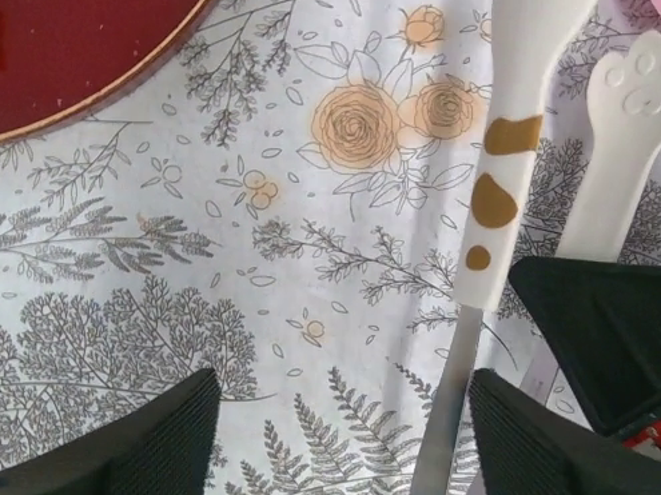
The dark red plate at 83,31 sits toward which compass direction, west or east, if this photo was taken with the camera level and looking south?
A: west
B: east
B
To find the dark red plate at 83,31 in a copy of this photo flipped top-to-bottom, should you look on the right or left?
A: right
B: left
B
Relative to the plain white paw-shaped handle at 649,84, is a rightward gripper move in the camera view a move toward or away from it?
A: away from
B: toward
B
